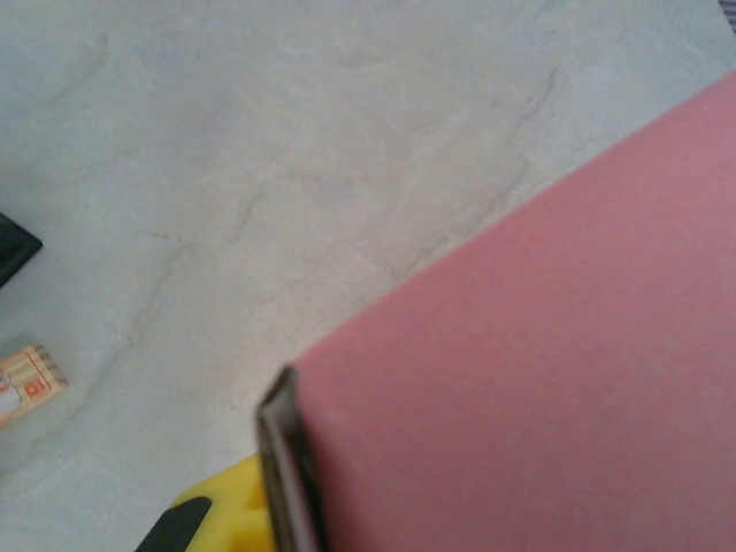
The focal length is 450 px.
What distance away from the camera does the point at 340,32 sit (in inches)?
13.33

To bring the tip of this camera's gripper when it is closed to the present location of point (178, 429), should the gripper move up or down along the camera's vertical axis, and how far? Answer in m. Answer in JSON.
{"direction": "down", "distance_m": 0.055}

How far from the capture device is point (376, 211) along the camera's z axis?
0.324 m

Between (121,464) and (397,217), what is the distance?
23.3 centimetres

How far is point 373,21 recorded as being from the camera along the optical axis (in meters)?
0.348

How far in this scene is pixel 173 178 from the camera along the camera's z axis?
0.288 m

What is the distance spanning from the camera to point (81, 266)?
0.872 feet

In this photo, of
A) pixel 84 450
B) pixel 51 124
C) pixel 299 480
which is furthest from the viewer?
pixel 51 124

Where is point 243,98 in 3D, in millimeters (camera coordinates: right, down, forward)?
(-81, -123, 310)

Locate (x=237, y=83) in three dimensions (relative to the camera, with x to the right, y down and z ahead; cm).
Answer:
(-8.6, -13.4, 31.0)

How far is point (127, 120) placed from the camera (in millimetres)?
286

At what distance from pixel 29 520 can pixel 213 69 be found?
291 mm

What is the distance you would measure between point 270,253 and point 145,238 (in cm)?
7.7

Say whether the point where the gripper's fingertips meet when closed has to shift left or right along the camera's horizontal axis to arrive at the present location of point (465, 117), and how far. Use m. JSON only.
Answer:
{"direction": "right", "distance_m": 0.081}

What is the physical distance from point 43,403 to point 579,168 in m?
0.417

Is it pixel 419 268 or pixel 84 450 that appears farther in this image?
pixel 419 268

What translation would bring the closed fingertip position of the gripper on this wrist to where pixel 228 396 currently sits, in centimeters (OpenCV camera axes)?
(-8.3, 3.8, 18.5)

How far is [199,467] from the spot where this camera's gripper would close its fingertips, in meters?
0.214

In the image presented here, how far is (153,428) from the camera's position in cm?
26.3

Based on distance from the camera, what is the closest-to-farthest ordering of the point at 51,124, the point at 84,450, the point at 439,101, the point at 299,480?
the point at 299,480 < the point at 84,450 < the point at 51,124 < the point at 439,101

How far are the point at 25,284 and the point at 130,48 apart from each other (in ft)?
0.538

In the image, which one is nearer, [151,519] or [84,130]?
[151,519]

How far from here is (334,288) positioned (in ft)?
1.005

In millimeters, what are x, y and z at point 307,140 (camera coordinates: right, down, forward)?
(-38, -96, 318)

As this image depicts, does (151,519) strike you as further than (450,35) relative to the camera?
No

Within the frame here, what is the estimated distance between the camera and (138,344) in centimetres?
26.8

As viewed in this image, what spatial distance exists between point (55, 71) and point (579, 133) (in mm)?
394
